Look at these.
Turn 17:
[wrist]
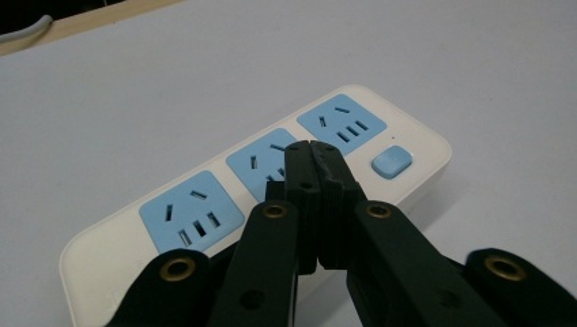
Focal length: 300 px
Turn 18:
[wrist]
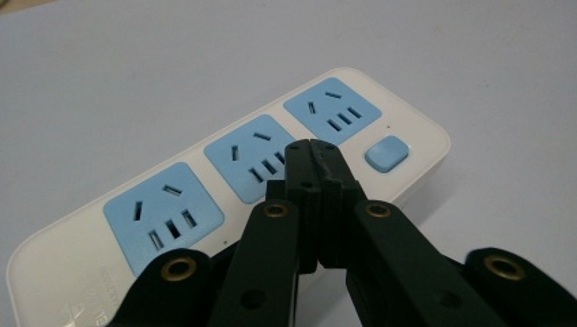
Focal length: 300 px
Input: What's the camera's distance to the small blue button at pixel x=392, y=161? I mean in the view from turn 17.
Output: 131mm
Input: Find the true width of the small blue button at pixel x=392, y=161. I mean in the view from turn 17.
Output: 12mm
